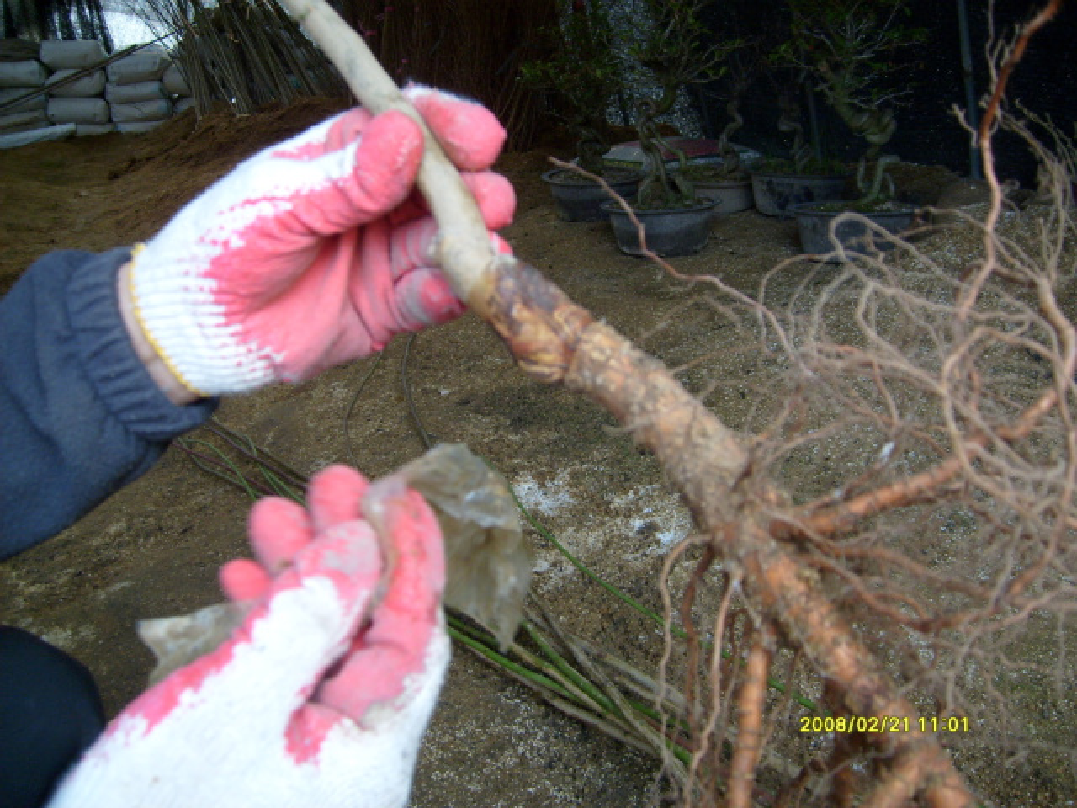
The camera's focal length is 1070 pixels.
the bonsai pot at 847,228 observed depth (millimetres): 3116
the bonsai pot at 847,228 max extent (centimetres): 33.1
